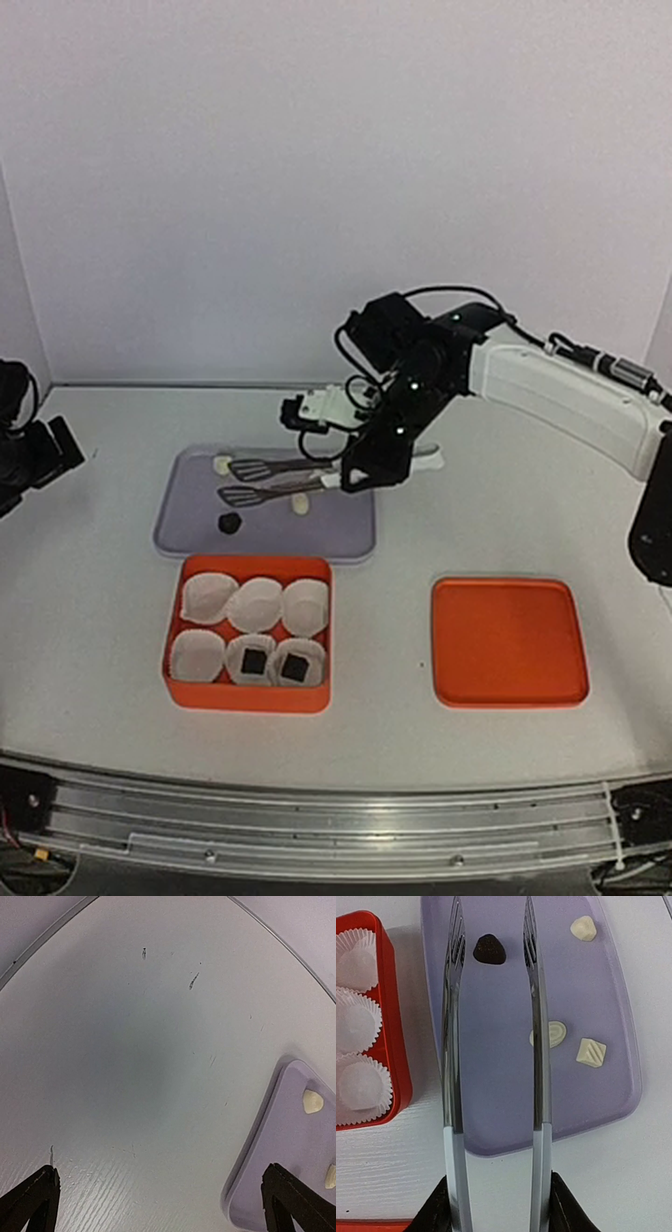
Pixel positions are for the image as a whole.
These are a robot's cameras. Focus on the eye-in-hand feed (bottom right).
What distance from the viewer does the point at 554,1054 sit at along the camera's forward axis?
0.24 metres

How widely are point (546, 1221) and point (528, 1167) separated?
17.8 centimetres

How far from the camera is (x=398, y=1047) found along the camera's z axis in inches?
7.45

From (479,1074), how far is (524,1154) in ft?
0.32

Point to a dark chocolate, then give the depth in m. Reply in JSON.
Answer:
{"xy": [489, 950], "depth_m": 0.217}

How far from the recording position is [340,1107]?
193 mm

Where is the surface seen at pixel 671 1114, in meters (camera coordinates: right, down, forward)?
(0.241, 0.073, 0.285)

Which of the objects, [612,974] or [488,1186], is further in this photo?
[612,974]

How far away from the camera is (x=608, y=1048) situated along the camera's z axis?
25.8 cm

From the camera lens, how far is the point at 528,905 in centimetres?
24.0

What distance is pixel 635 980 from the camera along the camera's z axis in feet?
0.89

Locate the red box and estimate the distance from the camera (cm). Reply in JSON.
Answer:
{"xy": [394, 1037], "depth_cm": 17.7}

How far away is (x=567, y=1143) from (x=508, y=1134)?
2.73 inches

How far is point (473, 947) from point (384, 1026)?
0.13 meters

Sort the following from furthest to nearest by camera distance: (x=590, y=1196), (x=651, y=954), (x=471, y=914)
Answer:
(x=651, y=954) > (x=590, y=1196) > (x=471, y=914)

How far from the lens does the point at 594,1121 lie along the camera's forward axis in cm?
25.5

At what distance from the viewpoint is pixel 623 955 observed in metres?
0.27

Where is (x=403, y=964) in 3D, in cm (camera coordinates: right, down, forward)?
(-10.2, -10.1, 21.6)

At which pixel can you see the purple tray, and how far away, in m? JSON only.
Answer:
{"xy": [617, 1099], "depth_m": 0.261}

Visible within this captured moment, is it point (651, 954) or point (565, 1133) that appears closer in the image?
point (565, 1133)
